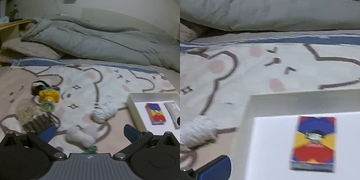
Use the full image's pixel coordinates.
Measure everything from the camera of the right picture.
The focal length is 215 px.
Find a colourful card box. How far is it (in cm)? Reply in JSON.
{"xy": [314, 143], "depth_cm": 30.3}
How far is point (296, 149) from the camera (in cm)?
29.7
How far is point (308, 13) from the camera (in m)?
0.650
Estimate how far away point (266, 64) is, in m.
0.483
